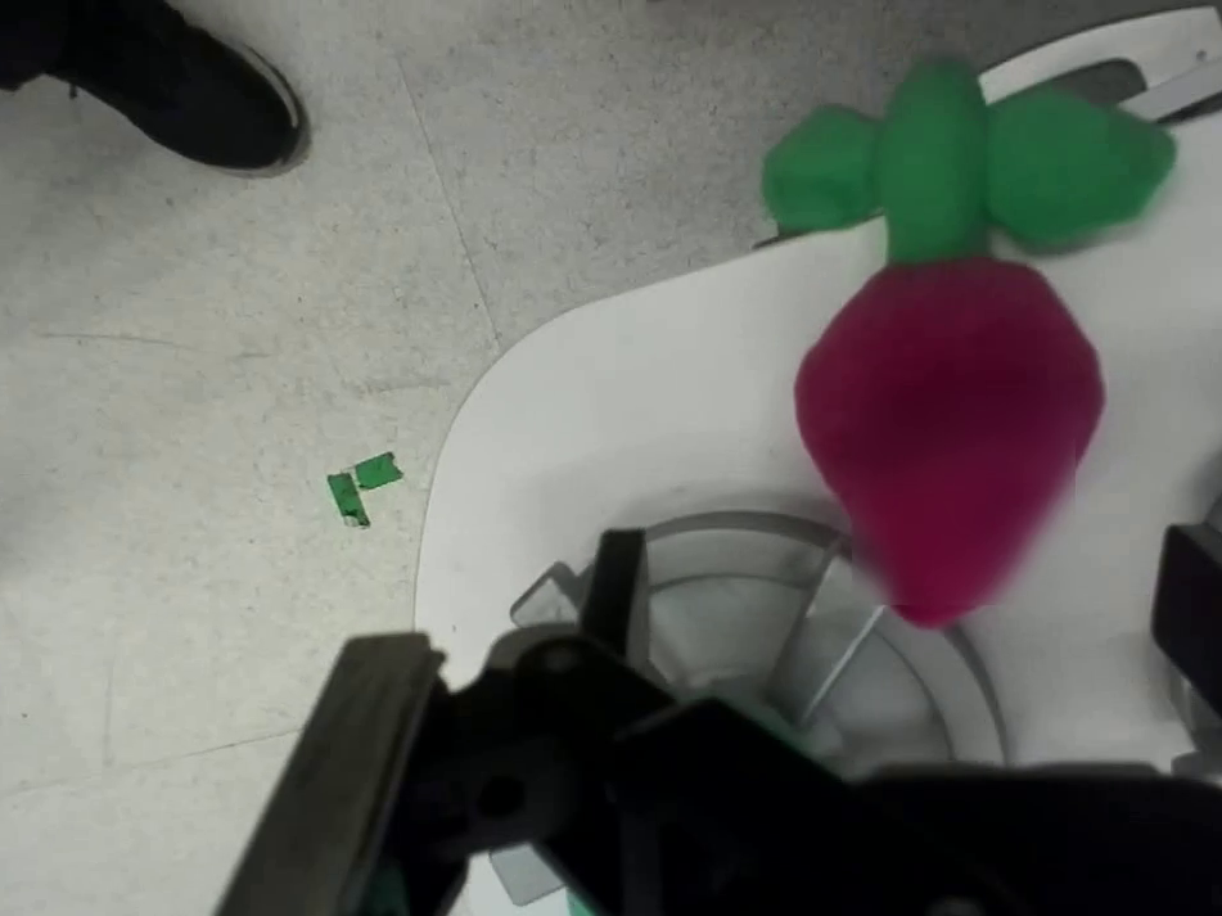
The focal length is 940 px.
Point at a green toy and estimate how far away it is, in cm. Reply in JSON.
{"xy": [1044, 165], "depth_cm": 19.1}
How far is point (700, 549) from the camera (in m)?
0.23
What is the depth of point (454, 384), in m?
0.75
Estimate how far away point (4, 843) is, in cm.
98.1
